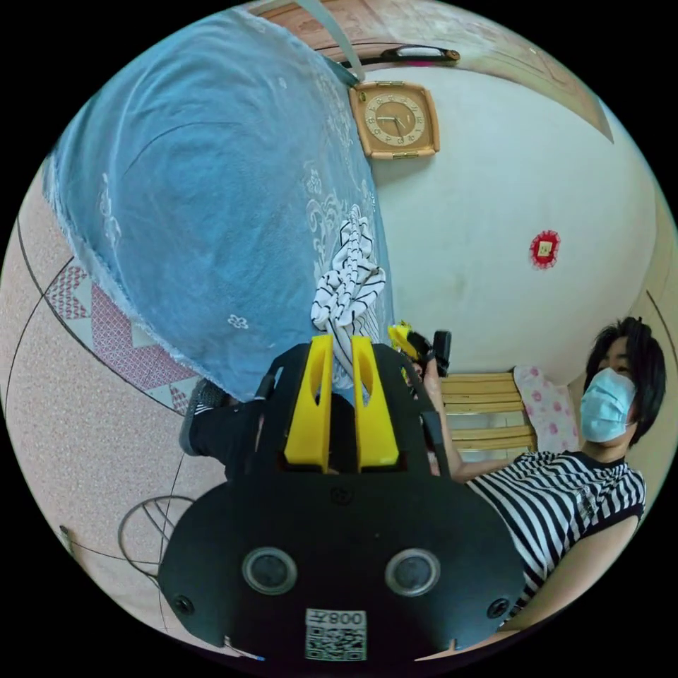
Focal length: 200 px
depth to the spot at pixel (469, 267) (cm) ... 127.9
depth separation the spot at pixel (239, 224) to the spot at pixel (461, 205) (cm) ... 79.7
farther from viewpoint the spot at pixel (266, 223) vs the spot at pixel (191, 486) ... spot at pixel (191, 486)
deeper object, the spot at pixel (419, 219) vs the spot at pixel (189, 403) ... spot at pixel (419, 219)
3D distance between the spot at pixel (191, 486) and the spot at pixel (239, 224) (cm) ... 101.7
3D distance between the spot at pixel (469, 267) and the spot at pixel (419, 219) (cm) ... 54.4
